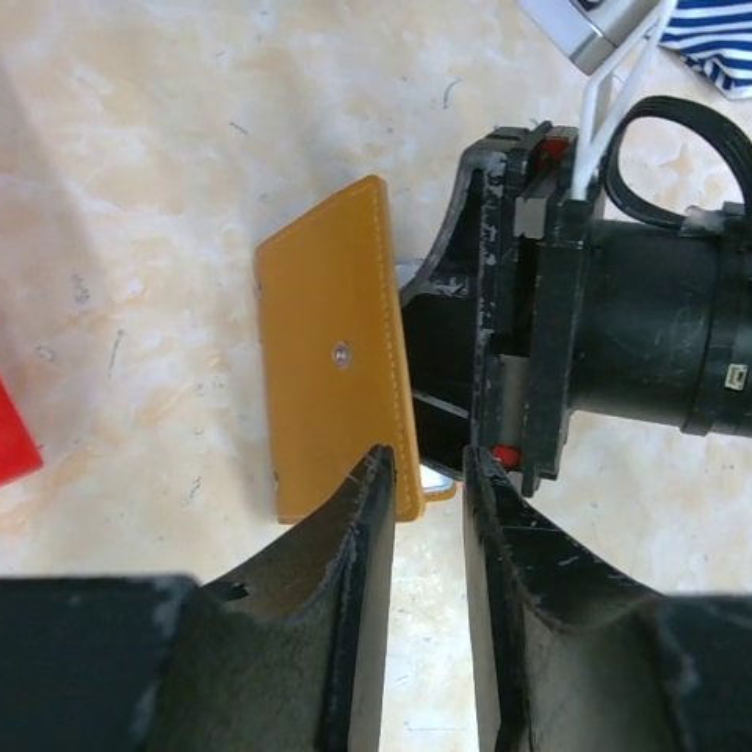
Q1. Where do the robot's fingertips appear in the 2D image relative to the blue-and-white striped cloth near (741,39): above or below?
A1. below

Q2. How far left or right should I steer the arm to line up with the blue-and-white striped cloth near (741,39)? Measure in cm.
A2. right 17 centimetres

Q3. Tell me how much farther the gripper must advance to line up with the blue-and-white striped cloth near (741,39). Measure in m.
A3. 0.30 metres

